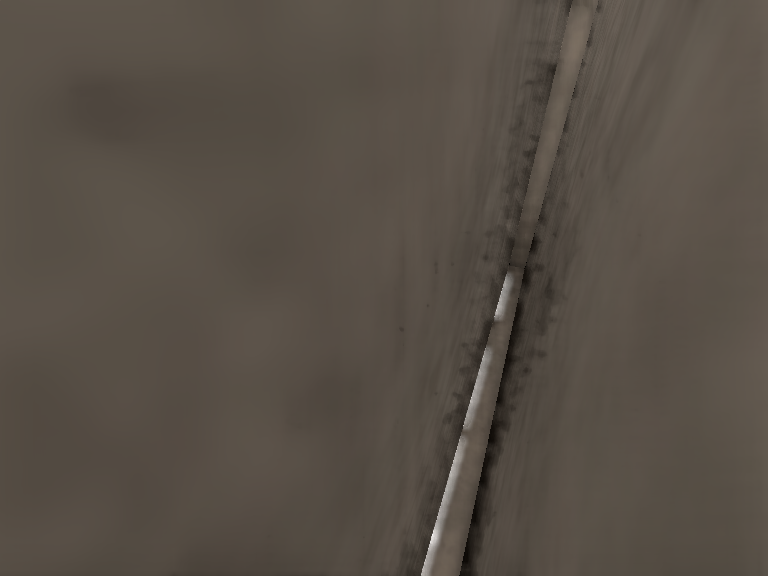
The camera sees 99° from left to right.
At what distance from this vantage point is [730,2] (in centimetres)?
14.3

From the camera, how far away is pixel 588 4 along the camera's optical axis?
1386 millimetres

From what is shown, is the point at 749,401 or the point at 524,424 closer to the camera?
the point at 749,401

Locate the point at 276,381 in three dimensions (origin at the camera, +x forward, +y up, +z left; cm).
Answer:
(7.2, -2.1, 2.4)

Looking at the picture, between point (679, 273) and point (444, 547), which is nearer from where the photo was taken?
point (679, 273)

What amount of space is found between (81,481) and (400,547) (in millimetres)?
401

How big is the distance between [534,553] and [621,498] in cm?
14.5

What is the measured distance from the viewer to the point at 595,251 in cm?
27.7

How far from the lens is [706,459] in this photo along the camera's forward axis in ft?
0.288

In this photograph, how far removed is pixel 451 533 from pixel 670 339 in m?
1.162

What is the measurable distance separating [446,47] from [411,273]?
87mm

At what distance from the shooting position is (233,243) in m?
0.053

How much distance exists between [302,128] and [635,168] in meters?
0.250

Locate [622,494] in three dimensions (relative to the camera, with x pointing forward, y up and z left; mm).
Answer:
(128, -80, -93)

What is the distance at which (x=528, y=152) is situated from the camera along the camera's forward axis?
946mm

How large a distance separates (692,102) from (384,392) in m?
0.200

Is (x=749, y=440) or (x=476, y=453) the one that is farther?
(x=476, y=453)

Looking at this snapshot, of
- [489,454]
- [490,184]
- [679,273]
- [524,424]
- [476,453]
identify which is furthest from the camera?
[476,453]

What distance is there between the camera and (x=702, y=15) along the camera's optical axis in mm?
171

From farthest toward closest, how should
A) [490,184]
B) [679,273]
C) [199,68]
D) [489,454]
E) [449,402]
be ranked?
[489,454]
[449,402]
[490,184]
[679,273]
[199,68]

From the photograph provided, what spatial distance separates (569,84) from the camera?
155.5 centimetres

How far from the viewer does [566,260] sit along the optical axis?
0.426m

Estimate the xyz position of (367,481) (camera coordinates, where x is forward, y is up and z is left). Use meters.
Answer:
(0.162, -0.095, 0.008)
